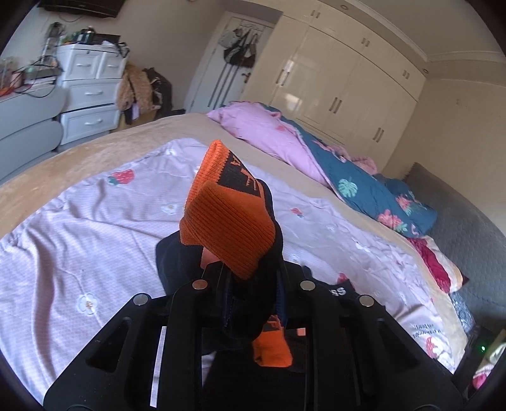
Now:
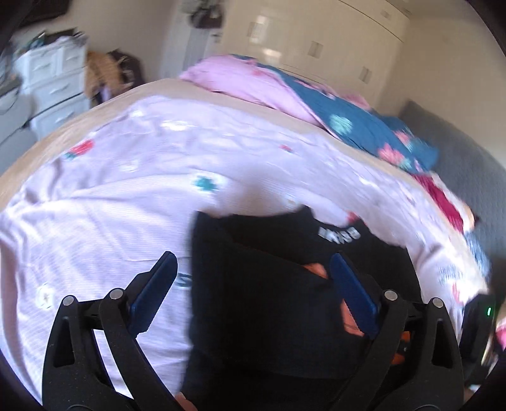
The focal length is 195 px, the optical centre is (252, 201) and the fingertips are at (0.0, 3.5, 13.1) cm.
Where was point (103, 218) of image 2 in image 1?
[149, 252]
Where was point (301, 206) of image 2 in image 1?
[302, 266]
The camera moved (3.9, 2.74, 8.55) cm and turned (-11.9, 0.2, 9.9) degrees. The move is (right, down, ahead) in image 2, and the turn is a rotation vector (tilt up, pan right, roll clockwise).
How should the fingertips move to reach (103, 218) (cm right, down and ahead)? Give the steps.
Match in image 1: (149, 252)
Lens distortion: too large to triangulate
Depth by eye ~ 19.6 cm
Right of the camera ~ -19.1 cm
Down from the camera ~ 2.2 cm
From the fingertips = (right, down, depth) - fingertips = (-19.1, 2.2, 19.6) - (0.0, 3.5, 13.1) = (-19.1, -1.3, 6.5) cm
Between the fingers? no
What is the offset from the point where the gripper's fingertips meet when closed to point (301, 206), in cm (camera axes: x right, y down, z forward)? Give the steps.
Match in image 1: (302, 266)
Lens distortion: small
Corrected for the turn = (302, 266) rotated by (11.9, -0.2, -9.9) degrees = (306, 215)
Disparity in y = 215 - 206 = 9 px, too small to triangulate
Depth by eye ~ 31.6 cm
Right of the camera = (x - centre x) * depth / focal length = (301 - 252) * 31.6 / 195 = 7.9 cm
Down from the camera = (y - centre y) * depth / focal length = (206 - 201) * 31.6 / 195 = 0.8 cm
From the fingertips = (right, down, depth) - fingertips = (7.9, 0.8, 31.6) - (0.0, 3.5, 13.1) = (7.9, -2.7, 18.5) cm
Between the fingers? no
